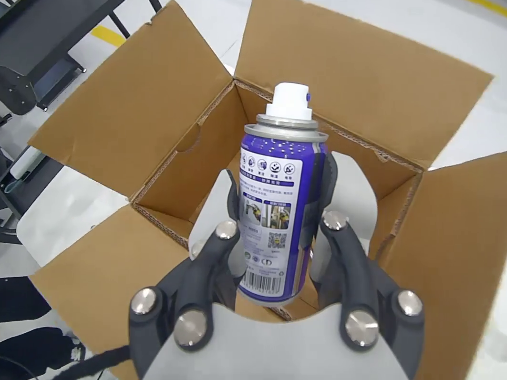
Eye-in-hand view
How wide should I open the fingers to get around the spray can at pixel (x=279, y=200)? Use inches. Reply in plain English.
The span of the spray can at pixel (x=279, y=200) from edge to edge is 1.4 in.
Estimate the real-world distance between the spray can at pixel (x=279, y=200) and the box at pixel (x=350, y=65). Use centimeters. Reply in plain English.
The distance from the spray can at pixel (x=279, y=200) to the box at pixel (x=350, y=65) is 23.6 cm.
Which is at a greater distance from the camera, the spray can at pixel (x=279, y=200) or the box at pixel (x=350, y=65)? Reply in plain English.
Between the spray can at pixel (x=279, y=200) and the box at pixel (x=350, y=65), the object deeper in the scene is the box.
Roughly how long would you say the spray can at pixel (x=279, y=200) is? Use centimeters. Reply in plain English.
Taking its longest dimension, the spray can at pixel (x=279, y=200) measures about 11.0 cm.
